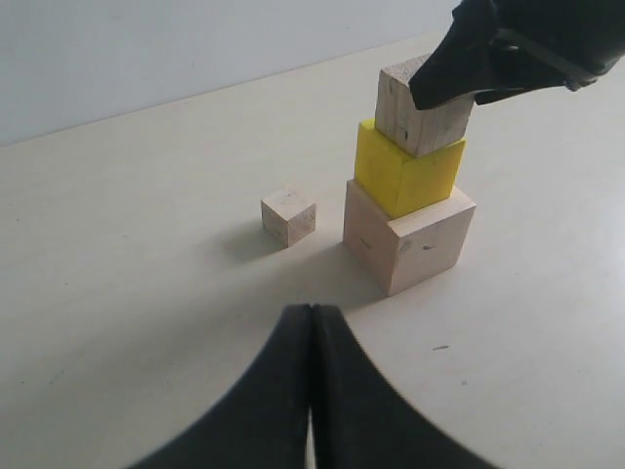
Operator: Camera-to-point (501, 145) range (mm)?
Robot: ~600 mm.
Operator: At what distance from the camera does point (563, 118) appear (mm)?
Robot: ~643 mm.
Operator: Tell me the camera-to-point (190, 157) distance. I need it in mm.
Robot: ~583 mm.
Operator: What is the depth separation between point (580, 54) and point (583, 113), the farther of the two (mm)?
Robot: ~414 mm.
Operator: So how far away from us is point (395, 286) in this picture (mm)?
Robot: ~426 mm.
